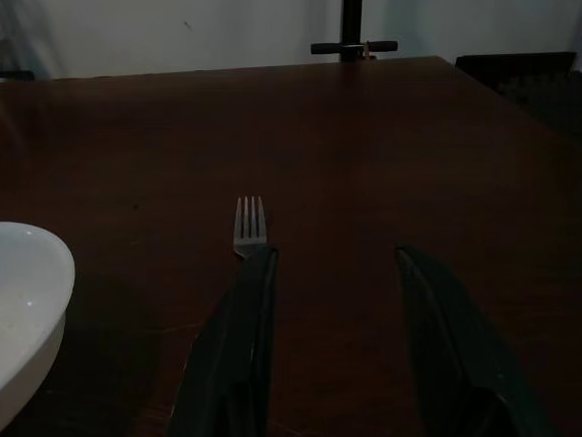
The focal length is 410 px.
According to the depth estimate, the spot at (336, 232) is twenty-nine centimetres from the camera.
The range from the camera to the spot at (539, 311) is twenty-three centimetres.
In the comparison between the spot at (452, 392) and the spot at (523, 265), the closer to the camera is the spot at (452, 392).
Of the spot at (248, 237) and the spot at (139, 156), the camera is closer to the spot at (248, 237).
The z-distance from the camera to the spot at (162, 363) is twenty-one centimetres.
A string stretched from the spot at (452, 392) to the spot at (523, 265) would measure twenty-two centimetres.
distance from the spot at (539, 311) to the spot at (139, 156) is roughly thirty-six centimetres
